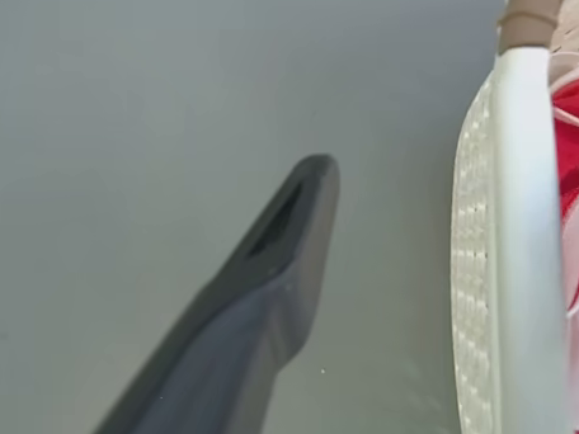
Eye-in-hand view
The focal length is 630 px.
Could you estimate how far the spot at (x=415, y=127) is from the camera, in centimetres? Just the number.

25.5

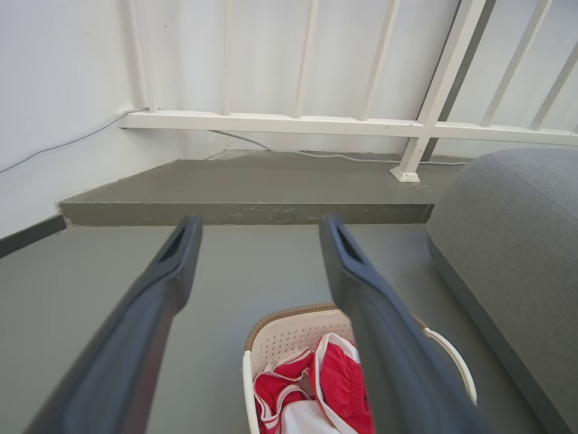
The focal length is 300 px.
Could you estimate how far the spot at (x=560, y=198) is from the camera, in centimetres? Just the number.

48.9

